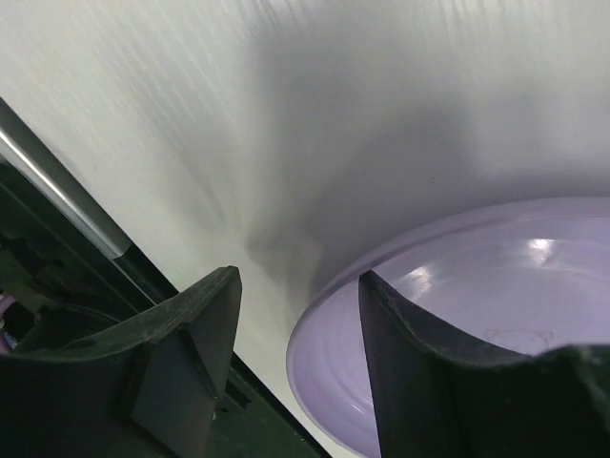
How far away does point 254,56 sit from the point where this was shot?
11.1 centimeters

how far is point 91,208 from point 146,178 in real life
3.7 centimeters

Depth reading at point 142,52?
11.6 centimeters

I'd like to know which is nearer the camera: point 146,178 or point 441,129.
point 441,129

Point 441,129 to point 254,56, how far?
6.2 centimeters

